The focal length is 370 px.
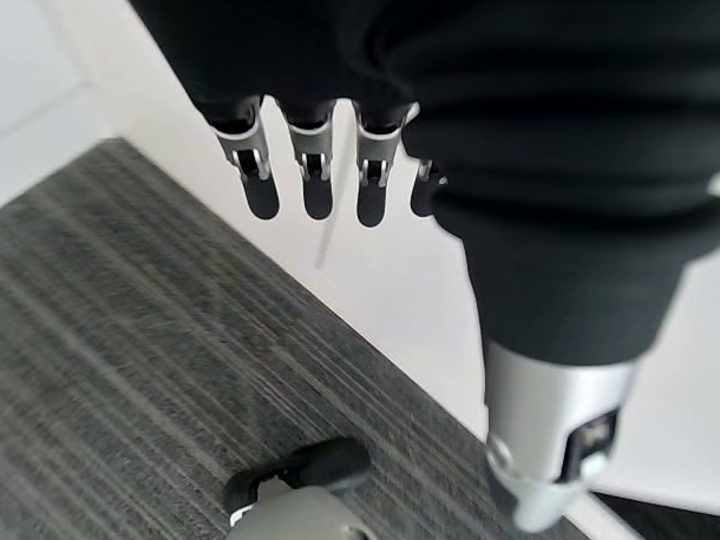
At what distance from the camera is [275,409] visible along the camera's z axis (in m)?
0.50

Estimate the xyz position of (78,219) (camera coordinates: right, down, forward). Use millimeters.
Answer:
(-407, -72, 551)

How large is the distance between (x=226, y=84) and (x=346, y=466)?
1.663 ft

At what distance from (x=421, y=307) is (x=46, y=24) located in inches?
21.45

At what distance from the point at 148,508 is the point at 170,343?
0.20 m

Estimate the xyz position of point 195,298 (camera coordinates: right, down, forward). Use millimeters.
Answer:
(-240, 42, 542)

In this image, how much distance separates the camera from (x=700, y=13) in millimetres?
36

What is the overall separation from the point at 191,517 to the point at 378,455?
0.24m

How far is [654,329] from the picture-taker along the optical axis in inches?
1.93

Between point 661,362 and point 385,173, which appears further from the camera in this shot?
point 661,362

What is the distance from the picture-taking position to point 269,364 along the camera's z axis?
525 mm

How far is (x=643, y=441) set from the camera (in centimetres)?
27.9

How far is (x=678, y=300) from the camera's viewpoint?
0.18m

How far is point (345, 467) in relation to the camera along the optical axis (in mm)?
485

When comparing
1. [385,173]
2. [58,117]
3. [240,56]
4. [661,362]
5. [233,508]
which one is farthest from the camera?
[58,117]

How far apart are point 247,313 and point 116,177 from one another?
0.967 feet

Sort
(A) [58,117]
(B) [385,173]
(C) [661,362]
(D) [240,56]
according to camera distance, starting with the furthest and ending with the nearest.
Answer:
(A) [58,117] → (C) [661,362] → (B) [385,173] → (D) [240,56]

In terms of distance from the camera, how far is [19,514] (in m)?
0.41

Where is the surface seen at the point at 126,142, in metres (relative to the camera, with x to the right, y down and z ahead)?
(-0.373, -0.204, 0.615)

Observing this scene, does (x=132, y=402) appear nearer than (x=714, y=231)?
No

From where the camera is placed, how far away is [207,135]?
16.60 inches

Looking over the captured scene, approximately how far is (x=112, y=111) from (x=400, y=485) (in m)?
0.69

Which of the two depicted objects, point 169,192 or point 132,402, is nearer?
point 132,402
